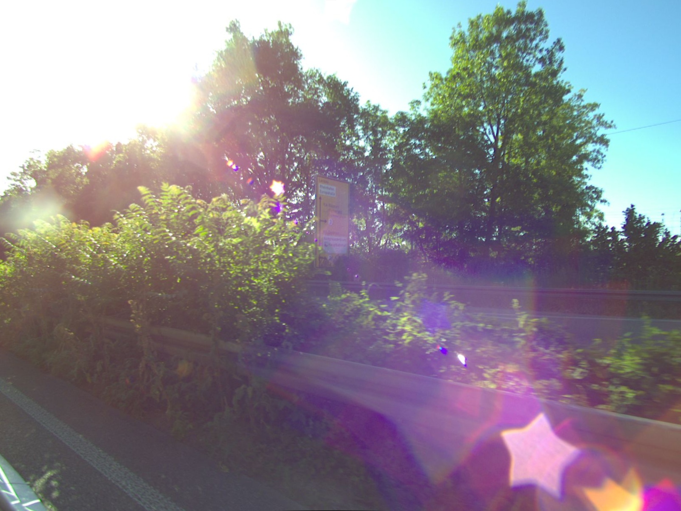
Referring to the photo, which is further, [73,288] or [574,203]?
[574,203]

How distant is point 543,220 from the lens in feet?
80.7

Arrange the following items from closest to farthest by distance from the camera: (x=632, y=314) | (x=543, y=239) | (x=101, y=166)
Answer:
(x=632, y=314) → (x=543, y=239) → (x=101, y=166)

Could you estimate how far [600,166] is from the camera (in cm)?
3486

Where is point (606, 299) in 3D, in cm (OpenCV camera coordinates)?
(909, 148, 1470)

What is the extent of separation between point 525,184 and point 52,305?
19.4m

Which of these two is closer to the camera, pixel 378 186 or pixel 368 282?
pixel 368 282

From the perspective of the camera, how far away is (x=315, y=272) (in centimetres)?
391

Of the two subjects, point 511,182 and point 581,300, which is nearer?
point 581,300

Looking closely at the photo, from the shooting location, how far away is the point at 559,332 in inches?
414

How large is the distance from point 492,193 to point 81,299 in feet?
76.2

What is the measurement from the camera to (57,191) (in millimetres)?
46183

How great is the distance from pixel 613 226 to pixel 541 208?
20.4 feet

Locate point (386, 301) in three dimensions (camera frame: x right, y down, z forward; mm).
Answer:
(457, 440, 4209)

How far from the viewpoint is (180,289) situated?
482 centimetres

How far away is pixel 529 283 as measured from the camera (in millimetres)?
16385

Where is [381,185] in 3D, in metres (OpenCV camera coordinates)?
(2.72, -4.61, 28.57)

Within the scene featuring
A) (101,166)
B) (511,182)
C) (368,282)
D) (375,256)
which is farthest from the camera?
(101,166)

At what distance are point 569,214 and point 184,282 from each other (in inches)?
1345

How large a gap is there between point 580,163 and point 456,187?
1420 cm

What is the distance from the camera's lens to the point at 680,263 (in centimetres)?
1509

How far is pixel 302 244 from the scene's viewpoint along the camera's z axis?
416cm

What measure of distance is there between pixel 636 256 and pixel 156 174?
32682 mm
